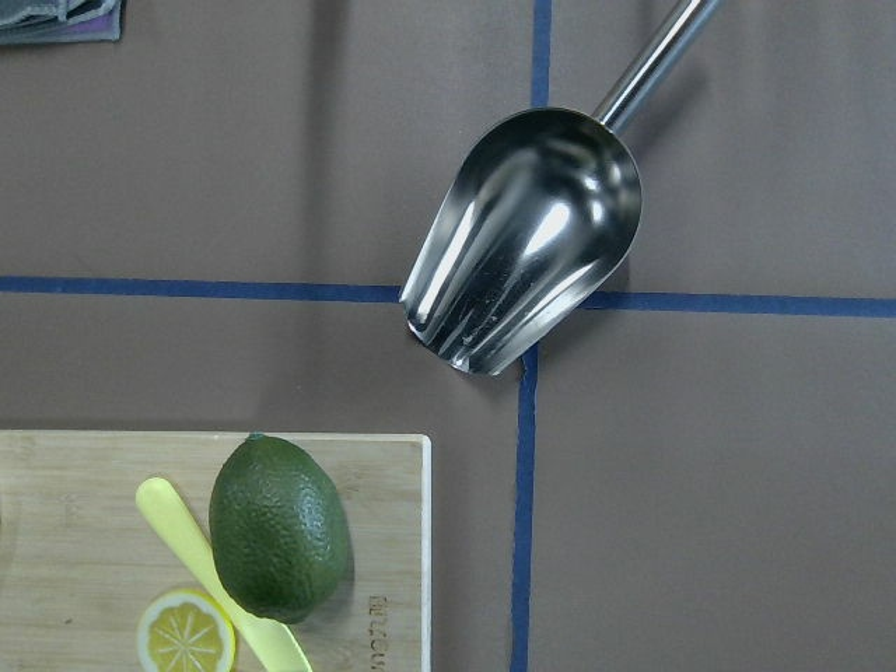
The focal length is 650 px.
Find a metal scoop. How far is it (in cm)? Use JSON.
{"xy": [539, 213], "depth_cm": 34.7}
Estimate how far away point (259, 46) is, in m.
0.397
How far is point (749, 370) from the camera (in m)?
0.358
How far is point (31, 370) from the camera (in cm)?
39.8
